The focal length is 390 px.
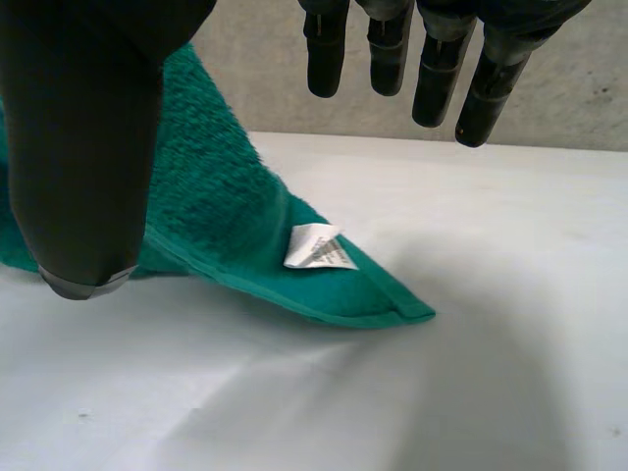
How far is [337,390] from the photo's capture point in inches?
6.00

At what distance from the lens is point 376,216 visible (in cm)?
32.0

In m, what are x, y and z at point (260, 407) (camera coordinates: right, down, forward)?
(-0.019, 0.067, 0.147)

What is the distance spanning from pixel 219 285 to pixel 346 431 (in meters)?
0.12

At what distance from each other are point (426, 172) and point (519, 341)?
0.30 m

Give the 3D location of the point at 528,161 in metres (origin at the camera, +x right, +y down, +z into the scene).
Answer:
(0.271, -0.088, 0.478)

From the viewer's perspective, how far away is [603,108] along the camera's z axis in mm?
507

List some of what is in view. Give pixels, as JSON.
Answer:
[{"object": "small white label", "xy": [317, 247]}]

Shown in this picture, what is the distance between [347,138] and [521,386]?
588 millimetres

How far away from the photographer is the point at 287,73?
74.9 centimetres

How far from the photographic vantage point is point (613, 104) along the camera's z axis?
50.1cm

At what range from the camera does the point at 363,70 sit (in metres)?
0.67

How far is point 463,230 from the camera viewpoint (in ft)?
0.94

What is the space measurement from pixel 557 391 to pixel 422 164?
36.9 centimetres

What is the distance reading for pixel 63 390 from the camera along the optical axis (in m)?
0.16

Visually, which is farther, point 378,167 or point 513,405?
point 378,167

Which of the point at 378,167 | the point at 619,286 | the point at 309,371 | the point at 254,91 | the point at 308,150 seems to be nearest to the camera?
the point at 309,371

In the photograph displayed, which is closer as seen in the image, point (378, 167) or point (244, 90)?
point (378, 167)
